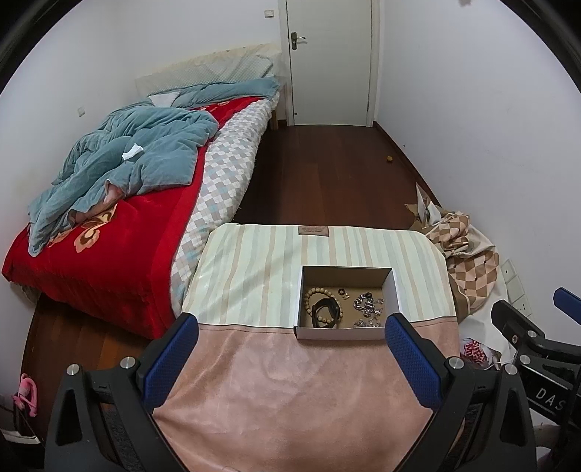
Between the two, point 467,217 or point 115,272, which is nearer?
point 115,272

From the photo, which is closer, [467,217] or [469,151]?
[467,217]

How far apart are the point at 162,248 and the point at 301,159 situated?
1449 mm

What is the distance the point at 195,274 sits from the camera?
0.496m

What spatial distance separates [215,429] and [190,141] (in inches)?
34.39

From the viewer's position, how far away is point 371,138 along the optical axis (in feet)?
6.605

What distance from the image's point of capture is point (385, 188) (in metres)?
1.443

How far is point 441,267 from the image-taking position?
46.2cm

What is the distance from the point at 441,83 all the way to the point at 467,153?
484mm

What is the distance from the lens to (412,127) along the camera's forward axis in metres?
1.413

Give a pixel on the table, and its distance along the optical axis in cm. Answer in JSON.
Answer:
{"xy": [289, 396], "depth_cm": 31.5}

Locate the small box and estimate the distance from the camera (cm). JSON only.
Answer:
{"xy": [395, 293], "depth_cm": 37.1}

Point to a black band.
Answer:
(328, 311)

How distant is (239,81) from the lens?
5.714ft

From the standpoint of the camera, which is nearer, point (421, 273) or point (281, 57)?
point (421, 273)

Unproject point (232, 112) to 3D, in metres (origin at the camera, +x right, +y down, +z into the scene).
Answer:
(-0.352, -0.762, 1.213)

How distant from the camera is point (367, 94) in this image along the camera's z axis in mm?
1946

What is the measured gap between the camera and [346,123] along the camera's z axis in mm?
2237

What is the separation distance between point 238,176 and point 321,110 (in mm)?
1839

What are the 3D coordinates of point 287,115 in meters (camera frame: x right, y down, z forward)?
(-0.030, -1.288, 2.186)
